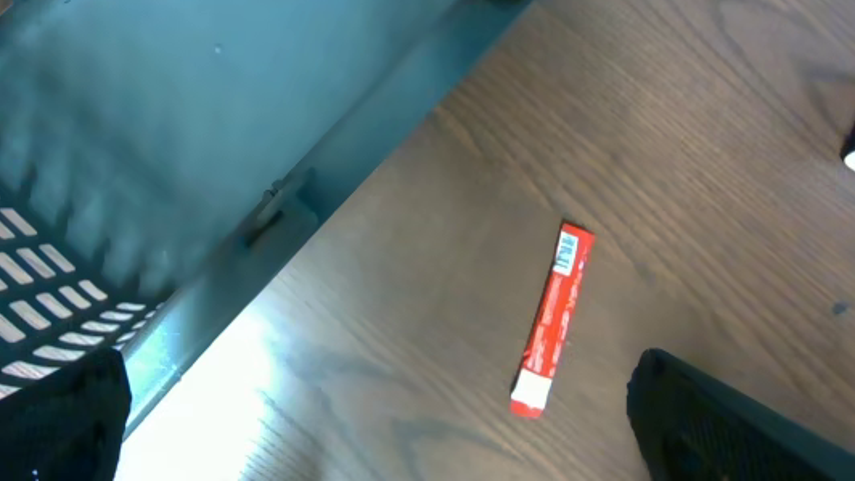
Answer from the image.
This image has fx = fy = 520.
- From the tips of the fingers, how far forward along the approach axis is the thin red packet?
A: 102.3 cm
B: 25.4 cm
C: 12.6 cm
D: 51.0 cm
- B
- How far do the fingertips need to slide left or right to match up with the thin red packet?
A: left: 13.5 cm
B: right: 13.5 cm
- B
